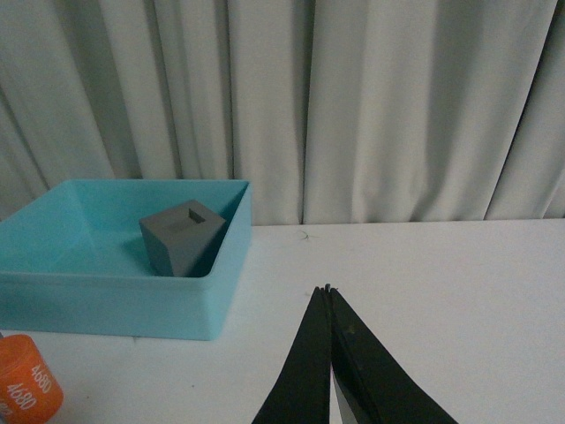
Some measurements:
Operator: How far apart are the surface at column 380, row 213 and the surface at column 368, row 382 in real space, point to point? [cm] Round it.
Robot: 59 centimetres.
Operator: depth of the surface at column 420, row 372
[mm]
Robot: 377 millimetres.
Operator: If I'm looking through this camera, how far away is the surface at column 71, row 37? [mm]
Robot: 476 millimetres.
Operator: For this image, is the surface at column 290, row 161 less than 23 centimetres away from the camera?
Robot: No.
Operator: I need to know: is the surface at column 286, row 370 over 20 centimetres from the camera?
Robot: No.
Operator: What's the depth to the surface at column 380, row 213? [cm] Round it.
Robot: 63 centimetres.
